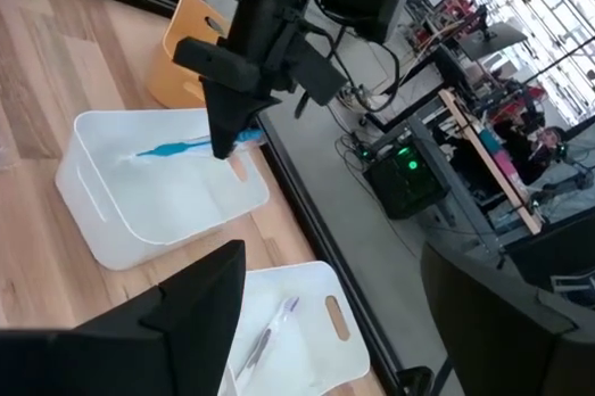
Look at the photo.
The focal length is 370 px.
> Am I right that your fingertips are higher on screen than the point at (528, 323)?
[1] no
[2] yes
[2] yes
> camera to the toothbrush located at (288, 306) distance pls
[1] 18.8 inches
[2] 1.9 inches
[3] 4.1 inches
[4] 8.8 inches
[1] 18.8 inches
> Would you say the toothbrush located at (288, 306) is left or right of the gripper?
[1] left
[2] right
[1] left
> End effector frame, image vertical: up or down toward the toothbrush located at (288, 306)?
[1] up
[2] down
[2] down
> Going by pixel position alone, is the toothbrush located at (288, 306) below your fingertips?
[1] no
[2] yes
[2] yes
